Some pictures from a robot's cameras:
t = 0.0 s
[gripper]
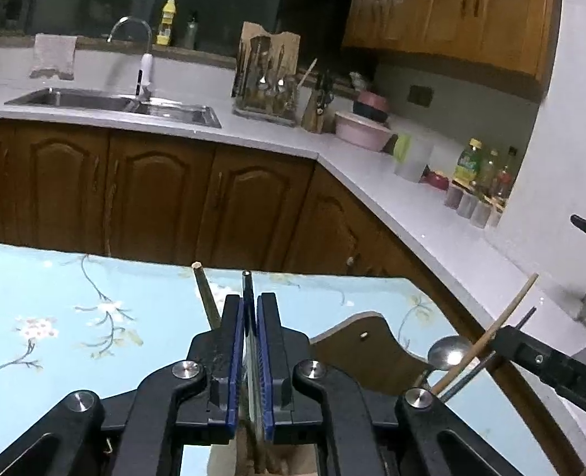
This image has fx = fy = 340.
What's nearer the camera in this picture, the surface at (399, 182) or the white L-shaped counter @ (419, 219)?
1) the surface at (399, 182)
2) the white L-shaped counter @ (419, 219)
2) the white L-shaped counter @ (419, 219)
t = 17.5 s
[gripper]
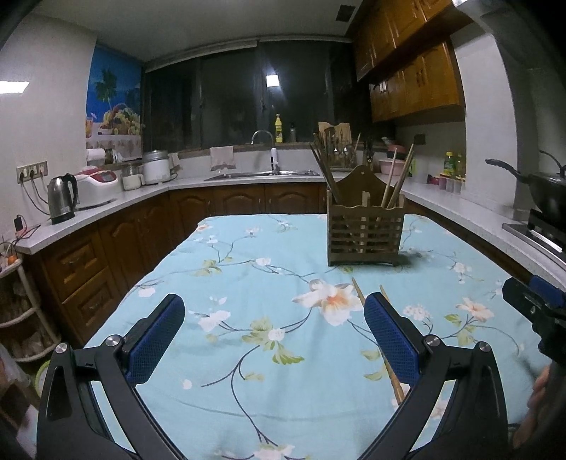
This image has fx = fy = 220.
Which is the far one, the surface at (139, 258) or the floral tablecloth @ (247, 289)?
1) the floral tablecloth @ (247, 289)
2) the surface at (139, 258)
2) the surface at (139, 258)
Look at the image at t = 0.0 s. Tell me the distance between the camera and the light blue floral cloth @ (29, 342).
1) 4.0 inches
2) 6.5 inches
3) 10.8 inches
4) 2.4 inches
3) 10.8 inches
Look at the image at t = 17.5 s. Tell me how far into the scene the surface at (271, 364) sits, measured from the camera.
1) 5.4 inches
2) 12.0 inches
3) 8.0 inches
3) 8.0 inches
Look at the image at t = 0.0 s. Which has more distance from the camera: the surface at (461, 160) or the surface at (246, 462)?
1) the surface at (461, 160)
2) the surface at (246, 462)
1) the surface at (461, 160)
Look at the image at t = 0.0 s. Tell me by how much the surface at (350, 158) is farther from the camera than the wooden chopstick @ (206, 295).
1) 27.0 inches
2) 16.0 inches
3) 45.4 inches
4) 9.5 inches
3) 45.4 inches
